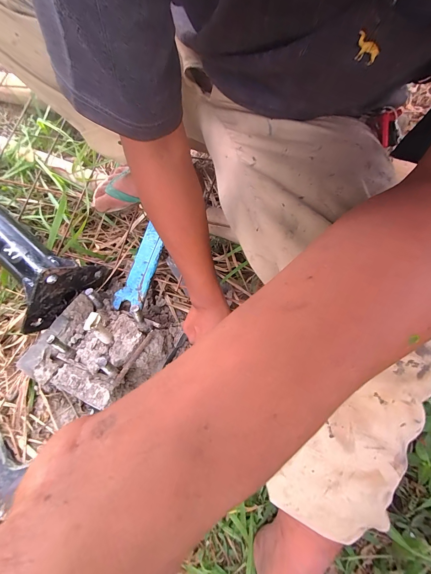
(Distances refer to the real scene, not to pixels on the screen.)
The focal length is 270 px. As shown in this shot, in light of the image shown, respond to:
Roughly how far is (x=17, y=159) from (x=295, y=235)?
32.06 inches

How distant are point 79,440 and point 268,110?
358 millimetres

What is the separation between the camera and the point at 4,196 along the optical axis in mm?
728

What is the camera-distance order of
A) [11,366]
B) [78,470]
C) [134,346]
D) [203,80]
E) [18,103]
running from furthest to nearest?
[18,103], [11,366], [134,346], [203,80], [78,470]

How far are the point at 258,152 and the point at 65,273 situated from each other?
0.38 metres

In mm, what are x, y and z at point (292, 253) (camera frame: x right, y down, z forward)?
(73, -32, 252)

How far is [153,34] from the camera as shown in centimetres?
21.3

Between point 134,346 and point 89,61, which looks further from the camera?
point 134,346

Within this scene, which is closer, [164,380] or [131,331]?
[164,380]

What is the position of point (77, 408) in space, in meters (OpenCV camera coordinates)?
(-0.266, 0.233, 0.515)

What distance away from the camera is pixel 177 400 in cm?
9.0

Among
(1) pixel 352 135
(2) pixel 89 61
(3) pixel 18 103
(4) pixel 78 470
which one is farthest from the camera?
(3) pixel 18 103

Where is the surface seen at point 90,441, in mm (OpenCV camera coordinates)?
(-40, 49, 85)

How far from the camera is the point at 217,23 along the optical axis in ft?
0.66

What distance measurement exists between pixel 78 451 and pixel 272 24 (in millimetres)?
272

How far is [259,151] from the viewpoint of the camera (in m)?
0.33

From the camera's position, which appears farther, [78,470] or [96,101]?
[96,101]

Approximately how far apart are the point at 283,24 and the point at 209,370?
237mm

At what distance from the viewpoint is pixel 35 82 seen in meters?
0.41

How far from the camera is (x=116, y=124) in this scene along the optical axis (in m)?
0.27

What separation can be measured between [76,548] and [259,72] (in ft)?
1.09

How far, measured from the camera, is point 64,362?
488mm

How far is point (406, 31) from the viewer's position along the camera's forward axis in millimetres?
169
